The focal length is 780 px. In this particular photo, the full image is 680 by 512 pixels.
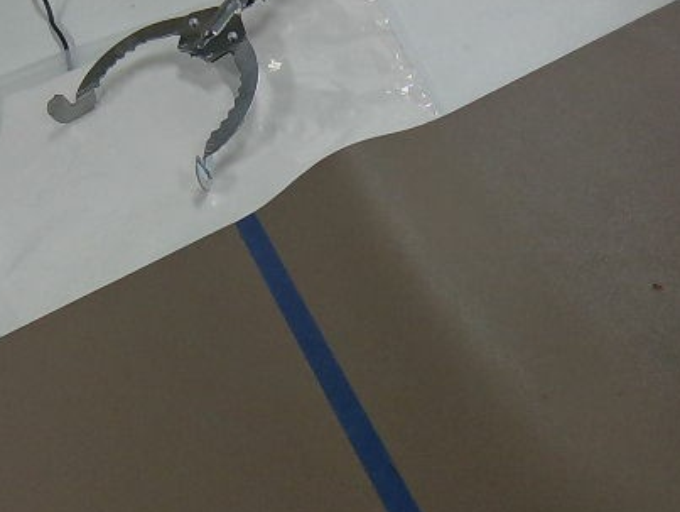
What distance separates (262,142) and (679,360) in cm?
30.1

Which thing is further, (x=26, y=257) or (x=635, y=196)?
(x=26, y=257)

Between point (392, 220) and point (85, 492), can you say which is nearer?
point (85, 492)

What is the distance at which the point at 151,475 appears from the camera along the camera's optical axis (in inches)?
11.32

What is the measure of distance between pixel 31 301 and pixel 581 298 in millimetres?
323

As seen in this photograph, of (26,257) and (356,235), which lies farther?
(26,257)

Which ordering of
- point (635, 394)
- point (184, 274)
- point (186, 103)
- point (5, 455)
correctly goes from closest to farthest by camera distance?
1. point (635, 394)
2. point (5, 455)
3. point (184, 274)
4. point (186, 103)

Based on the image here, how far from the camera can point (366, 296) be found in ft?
1.030

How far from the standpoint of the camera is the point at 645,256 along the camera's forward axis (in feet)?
1.005

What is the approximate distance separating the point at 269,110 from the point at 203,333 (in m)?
0.241

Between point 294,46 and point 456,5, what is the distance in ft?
0.369

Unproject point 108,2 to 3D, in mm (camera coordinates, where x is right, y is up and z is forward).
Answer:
(-182, 200, 620)

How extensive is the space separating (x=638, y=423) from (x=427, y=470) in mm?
72

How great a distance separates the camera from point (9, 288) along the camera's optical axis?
1.555 feet

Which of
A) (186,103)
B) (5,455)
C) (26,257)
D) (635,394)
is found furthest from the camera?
(186,103)

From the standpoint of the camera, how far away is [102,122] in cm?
53.9

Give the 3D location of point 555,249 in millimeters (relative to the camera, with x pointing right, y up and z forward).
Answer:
(83, 2, 313)

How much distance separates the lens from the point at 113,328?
32.6 cm

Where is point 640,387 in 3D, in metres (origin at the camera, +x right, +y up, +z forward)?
(0.103, -0.046, 0.278)

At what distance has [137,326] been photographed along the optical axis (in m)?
0.324

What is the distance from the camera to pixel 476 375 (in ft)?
0.947

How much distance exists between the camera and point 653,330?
0.289 meters

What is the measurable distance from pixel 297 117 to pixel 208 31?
3.49 inches
